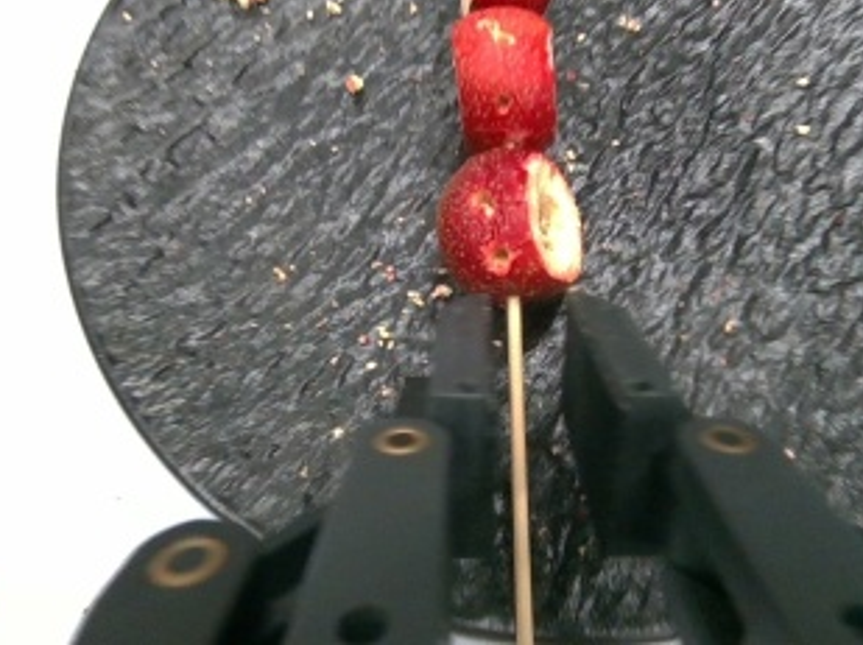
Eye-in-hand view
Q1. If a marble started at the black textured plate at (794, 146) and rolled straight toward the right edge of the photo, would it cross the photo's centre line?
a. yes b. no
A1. b.

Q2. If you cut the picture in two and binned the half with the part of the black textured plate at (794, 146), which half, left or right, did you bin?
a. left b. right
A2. b.

